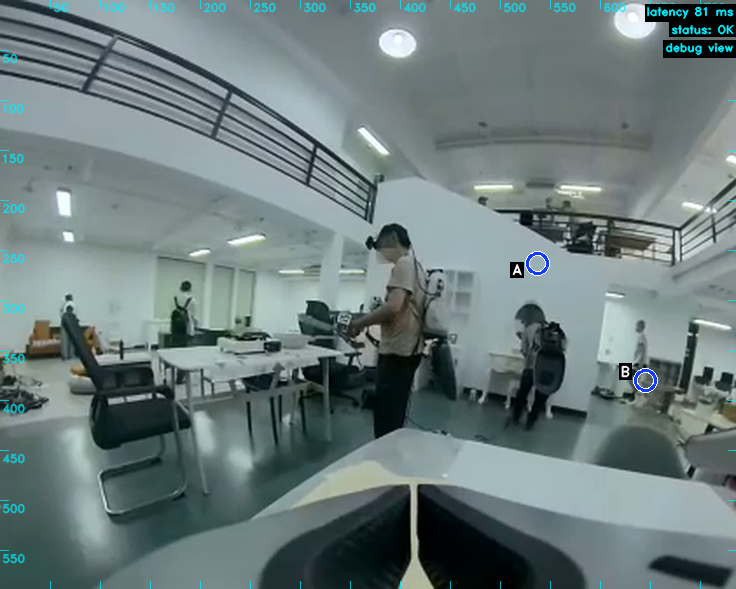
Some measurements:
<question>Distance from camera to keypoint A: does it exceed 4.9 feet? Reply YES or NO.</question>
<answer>YES</answer>
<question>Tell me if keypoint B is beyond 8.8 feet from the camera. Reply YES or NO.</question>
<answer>YES</answer>
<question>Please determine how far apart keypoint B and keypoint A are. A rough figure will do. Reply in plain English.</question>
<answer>Around 13 feet.</answer>
